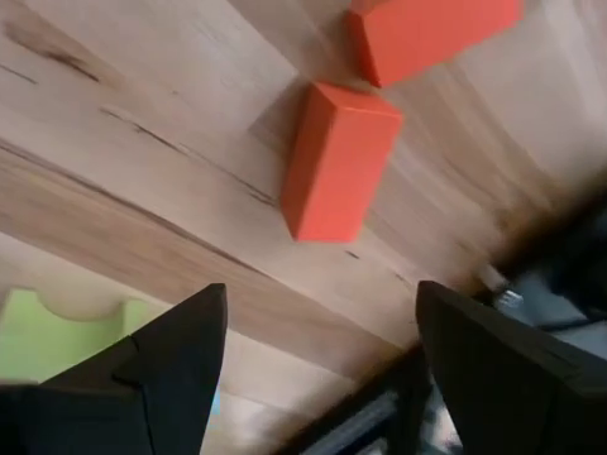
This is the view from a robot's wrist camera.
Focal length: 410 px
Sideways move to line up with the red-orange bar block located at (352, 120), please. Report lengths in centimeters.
right by 1.2
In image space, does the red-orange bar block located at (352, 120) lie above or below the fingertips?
above
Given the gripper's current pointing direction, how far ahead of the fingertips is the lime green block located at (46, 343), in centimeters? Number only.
6.3
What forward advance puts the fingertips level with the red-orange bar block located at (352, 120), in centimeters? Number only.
5.7
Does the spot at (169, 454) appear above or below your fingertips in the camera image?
below
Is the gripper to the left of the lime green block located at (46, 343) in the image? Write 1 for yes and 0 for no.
0
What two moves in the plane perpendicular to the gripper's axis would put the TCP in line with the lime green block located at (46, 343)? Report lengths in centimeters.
left by 12.4, then down by 6.1
